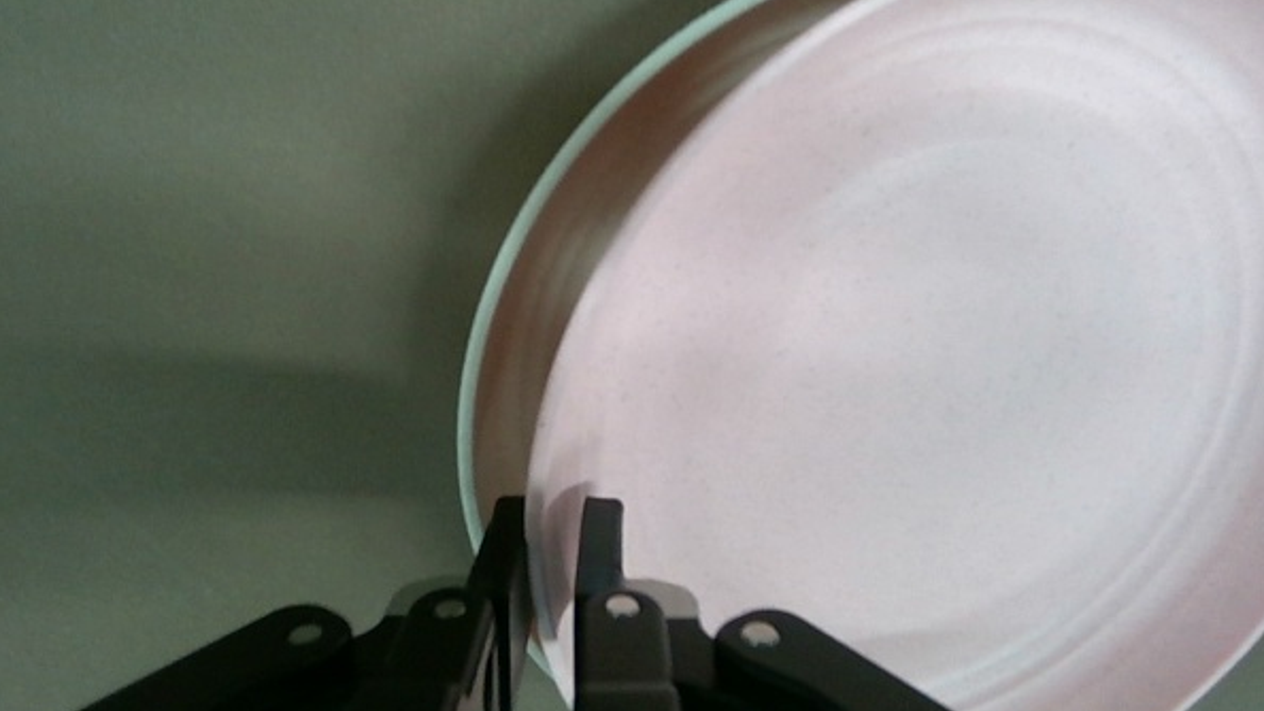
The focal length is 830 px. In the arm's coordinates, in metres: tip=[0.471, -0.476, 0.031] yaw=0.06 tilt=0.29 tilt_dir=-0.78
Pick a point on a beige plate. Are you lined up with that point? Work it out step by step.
Beige plate: pixel (526, 292)
Going straight down, the gripper lands at: (559, 580)
Gap right in the image ≈ -0.001 m
Gap up in the image ≈ 0.053 m
Image right, in the arm's axes = (cos(yaw), sin(yaw)) = (cos(0.06), sin(0.06)) = (0.998, 0.060)
Image up, in the arm's axes = (-sin(yaw), cos(yaw)) = (-0.060, 0.998)
Move = gap right * image right + gap up * image up = -0.001 * (0.998, 0.060) + 0.053 * (-0.060, 0.998) = (-0.004, 0.053) m
Goal = tip + move = (0.471, -0.476) + (-0.004, 0.053) = (0.467, -0.423) m
Distance to move = sqrt((-0.004)^2 + 0.053^2) = 0.053 m
Lined up (within 0.02 m)? 0.053 >= 0.02, so no
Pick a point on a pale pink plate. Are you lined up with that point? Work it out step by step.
Pale pink plate: pixel (924, 348)
Going straight down, the gripper lands at: (559, 580)
Gap right in the image ≈ 0.086 m
Gap up in the image ≈ 0.035 m
Image right, in the arm's axes = (cos(yaw), sin(yaw)) = (cos(0.06), sin(0.06)) = (0.998, 0.060)
Image up, in the arm's axes = (-sin(yaw), cos(yaw)) = (-0.060, 0.998)
Move = gap right * image right + gap up * image up = 0.086 * (0.998, 0.060) + 0.035 * (-0.060, 0.998) = (0.084, 0.040) m
Goal = tip + move = (0.471, -0.476) + (0.084, 0.040) = (0.555, -0.436) m
Distance to move = sqrt(0.084^2 + 0.040^2) = 0.093 m
Lined up (within 0.02 m)? 0.093 >= 0.02, so no
